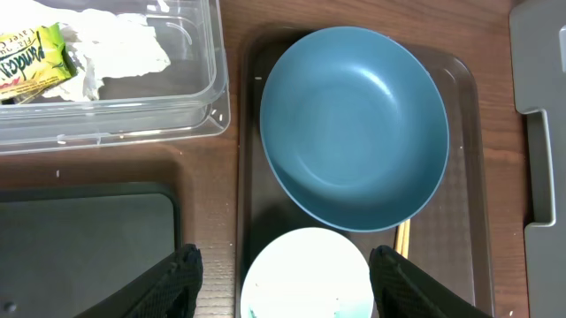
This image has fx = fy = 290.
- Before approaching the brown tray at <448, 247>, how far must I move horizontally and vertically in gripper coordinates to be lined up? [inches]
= 7.7 right, 6.8 down
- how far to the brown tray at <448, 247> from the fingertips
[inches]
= 12.8
